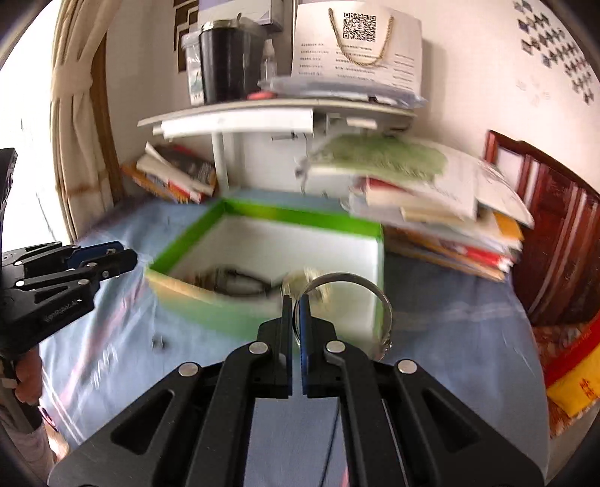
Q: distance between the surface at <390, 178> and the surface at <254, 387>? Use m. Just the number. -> 0.262
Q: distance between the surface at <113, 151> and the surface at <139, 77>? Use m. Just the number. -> 0.263
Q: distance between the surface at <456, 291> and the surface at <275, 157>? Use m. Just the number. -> 0.513
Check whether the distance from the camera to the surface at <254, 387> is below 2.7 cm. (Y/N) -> N
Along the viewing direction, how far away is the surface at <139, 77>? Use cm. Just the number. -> 45.4
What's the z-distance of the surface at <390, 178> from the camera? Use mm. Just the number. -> 255
